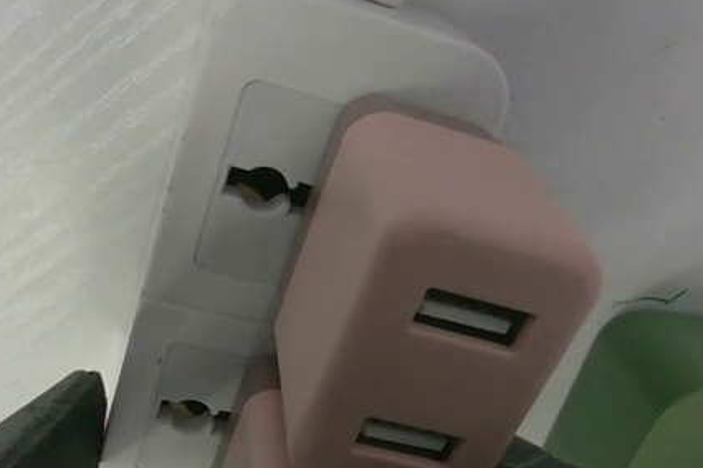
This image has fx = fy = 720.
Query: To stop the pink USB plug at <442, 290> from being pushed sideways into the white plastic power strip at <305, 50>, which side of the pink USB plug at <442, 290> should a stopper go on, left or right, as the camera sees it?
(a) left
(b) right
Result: (a) left
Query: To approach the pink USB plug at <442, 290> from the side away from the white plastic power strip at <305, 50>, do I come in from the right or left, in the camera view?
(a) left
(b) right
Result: (b) right
